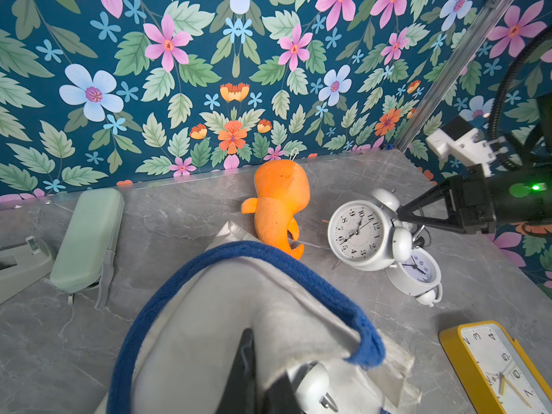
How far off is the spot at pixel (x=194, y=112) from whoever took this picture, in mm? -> 460
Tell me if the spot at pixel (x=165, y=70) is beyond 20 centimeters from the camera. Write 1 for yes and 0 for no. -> 1
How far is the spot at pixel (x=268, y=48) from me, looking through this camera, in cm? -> 43.2
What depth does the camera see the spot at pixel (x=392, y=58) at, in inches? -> 21.9
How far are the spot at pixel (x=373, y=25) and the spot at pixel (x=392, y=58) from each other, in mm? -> 107
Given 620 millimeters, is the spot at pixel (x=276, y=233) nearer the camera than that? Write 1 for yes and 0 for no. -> 1
